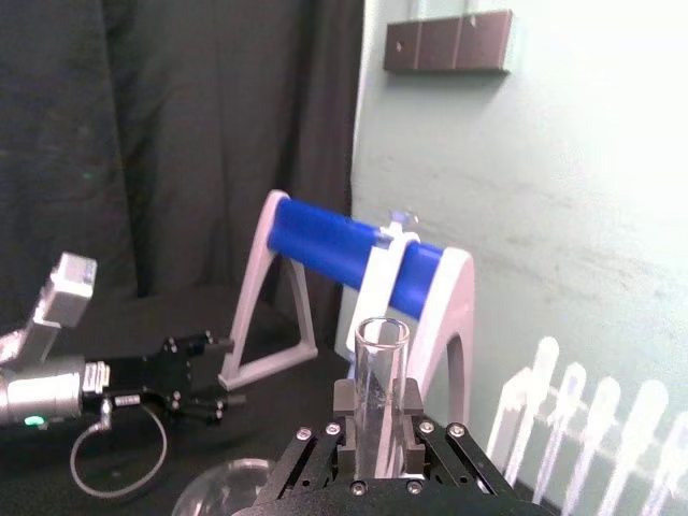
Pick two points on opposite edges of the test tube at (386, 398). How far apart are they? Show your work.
Actual size ≈ 1.6 cm
Edges: (356, 398), (403, 398)
Size in pixels = 403 − 356 = 47 px
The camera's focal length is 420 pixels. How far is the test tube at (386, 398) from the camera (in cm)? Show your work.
Depth = focal length × actual size ÷ size in pixels = 420 × 1.6 ÷ 47 = 14.3 cm
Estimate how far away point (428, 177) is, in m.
0.87
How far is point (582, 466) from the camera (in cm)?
32.2
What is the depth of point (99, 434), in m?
0.49
